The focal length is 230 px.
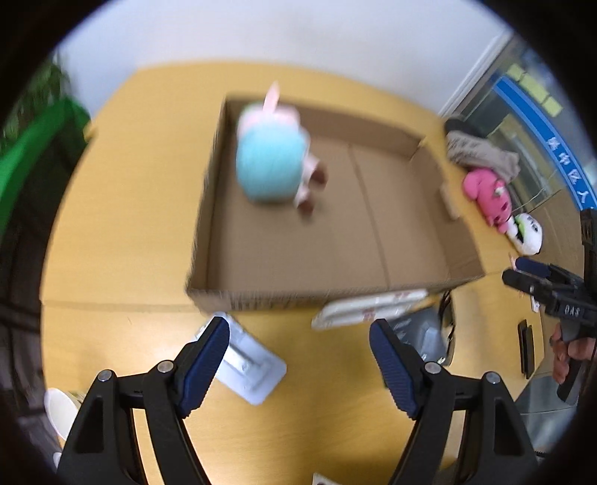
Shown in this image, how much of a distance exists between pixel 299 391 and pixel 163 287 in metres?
0.216

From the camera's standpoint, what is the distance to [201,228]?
0.747ft

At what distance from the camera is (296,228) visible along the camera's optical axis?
33.2cm

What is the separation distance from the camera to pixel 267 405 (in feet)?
0.768

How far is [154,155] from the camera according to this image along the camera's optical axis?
1.057 feet

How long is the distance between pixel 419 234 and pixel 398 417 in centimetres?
32.9

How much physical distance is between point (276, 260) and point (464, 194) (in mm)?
608

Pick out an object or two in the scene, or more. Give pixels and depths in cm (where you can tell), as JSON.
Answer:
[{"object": "cardboard box", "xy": [208, 209]}, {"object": "yellow table", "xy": [123, 224], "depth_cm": 26.6}]

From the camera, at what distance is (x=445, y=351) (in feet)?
0.906

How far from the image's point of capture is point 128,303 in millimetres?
233

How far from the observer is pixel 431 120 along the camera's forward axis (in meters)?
0.720

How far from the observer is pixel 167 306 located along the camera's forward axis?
24.8cm

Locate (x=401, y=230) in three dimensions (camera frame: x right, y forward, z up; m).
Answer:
(0.188, 0.388, 0.047)

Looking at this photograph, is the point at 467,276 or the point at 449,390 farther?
the point at 467,276

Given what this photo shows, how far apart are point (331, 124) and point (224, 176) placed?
0.773 ft

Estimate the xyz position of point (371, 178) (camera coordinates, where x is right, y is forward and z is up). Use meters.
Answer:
(0.145, 0.422, 0.154)

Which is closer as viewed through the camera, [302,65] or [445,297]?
[445,297]

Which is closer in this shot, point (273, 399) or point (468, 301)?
point (273, 399)
